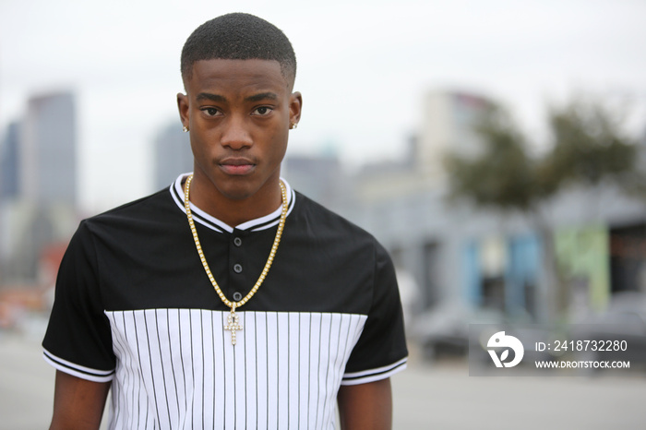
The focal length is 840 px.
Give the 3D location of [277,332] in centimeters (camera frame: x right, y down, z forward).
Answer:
(-12, 30, 212)

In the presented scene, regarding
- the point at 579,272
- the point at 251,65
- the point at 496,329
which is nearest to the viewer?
the point at 251,65

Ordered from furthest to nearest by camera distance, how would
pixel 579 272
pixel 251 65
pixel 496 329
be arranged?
pixel 579 272
pixel 496 329
pixel 251 65

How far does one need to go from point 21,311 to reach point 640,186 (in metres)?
44.5

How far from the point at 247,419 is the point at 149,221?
0.56m

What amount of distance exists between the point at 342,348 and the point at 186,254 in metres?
0.47

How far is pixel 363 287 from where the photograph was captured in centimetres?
223

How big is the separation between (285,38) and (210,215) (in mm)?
496

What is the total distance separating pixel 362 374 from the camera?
2.26 m

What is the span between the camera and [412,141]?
62562 mm

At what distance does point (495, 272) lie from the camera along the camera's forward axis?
3150 centimetres

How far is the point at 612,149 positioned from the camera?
20625 mm

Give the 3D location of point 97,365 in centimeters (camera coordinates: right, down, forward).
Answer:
(-56, 37, 208)

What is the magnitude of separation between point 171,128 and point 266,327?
57040 mm

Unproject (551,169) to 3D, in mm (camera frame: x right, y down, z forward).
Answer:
(5774, -1155, 21281)

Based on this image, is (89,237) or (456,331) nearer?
(89,237)

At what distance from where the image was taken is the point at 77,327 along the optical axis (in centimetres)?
208

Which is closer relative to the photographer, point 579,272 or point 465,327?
point 465,327

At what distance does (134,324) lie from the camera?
205cm

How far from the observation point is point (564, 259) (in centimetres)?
2709

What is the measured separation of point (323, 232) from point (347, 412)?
49 centimetres

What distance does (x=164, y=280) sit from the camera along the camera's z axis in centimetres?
211

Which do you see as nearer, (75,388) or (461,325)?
(75,388)
